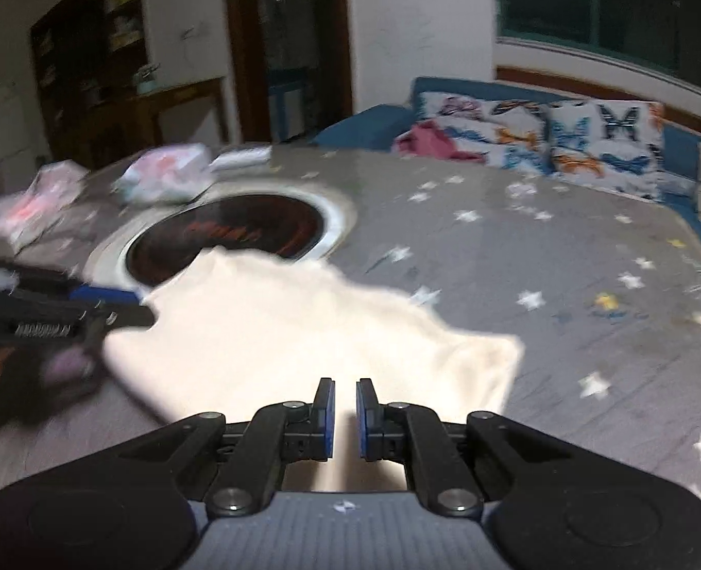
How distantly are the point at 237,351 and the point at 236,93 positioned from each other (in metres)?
2.56

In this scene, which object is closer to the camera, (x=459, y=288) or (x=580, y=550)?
(x=580, y=550)

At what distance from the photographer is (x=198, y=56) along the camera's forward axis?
2.17 m

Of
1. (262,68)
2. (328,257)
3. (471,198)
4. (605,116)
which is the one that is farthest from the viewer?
(262,68)

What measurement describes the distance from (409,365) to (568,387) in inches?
4.46

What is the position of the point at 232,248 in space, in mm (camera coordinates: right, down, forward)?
(-123, -39, 386)

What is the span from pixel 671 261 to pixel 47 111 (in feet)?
16.14

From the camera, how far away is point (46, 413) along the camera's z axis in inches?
7.80

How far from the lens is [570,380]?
21.3 cm

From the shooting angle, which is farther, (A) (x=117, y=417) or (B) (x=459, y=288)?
(B) (x=459, y=288)

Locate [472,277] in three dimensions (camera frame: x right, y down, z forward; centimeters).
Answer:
(10.3, -0.7, 31.3)

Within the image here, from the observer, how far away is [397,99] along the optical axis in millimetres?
1933

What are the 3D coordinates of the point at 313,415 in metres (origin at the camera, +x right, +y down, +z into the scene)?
(-0.010, 0.036, 0.101)

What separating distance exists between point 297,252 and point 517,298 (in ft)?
0.68

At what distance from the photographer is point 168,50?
86.22 inches

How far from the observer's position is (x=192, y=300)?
24.4 centimetres

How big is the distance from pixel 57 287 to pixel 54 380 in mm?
74

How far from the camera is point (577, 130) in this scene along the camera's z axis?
1.43 meters

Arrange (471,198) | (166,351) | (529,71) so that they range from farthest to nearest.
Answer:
1. (529,71)
2. (471,198)
3. (166,351)

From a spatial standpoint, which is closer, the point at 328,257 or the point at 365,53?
the point at 328,257

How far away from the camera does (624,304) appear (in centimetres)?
27.1

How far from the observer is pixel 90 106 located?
9.170 feet

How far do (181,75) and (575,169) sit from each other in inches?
101.69
